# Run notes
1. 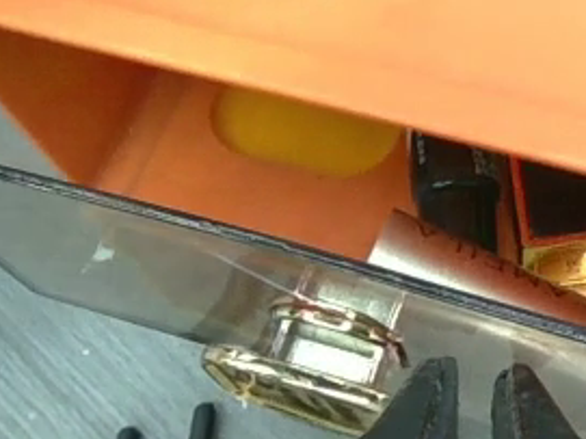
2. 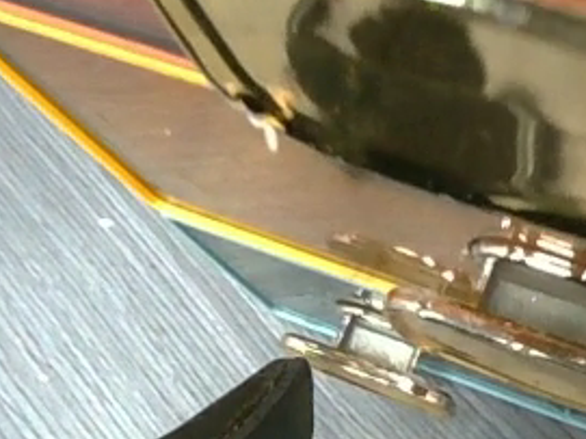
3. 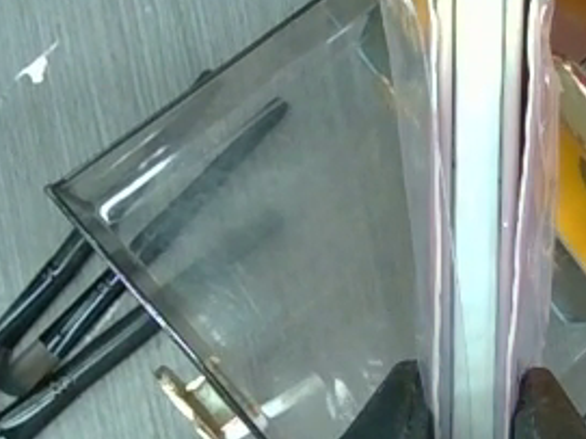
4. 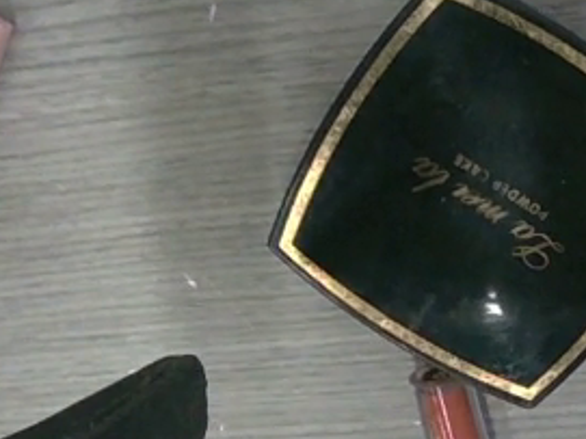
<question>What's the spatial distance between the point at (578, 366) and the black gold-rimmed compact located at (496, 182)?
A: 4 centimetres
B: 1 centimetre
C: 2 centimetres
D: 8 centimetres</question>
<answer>A</answer>
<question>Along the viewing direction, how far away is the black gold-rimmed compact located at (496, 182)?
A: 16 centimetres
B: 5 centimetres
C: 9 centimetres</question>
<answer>A</answer>
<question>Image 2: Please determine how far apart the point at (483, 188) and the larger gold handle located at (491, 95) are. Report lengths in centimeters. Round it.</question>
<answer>1 centimetre</answer>
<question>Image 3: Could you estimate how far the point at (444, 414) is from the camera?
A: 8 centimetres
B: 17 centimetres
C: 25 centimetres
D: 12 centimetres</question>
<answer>D</answer>
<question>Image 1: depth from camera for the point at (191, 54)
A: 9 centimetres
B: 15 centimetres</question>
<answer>B</answer>
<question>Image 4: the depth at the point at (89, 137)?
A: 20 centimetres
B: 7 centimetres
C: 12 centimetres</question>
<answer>A</answer>
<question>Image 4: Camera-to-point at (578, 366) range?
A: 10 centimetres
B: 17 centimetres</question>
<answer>B</answer>
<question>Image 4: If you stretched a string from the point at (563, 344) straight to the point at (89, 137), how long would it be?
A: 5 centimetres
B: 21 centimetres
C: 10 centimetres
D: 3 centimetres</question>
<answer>C</answer>
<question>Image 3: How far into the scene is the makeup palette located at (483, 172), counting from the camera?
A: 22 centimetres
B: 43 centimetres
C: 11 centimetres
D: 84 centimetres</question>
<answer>C</answer>
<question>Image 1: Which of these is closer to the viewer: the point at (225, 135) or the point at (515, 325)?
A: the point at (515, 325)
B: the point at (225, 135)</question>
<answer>A</answer>
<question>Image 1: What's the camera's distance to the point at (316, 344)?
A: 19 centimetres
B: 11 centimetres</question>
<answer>A</answer>
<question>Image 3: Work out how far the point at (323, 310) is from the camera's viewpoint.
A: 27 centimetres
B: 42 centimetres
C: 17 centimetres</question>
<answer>B</answer>
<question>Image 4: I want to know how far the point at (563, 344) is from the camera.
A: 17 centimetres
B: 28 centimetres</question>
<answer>A</answer>
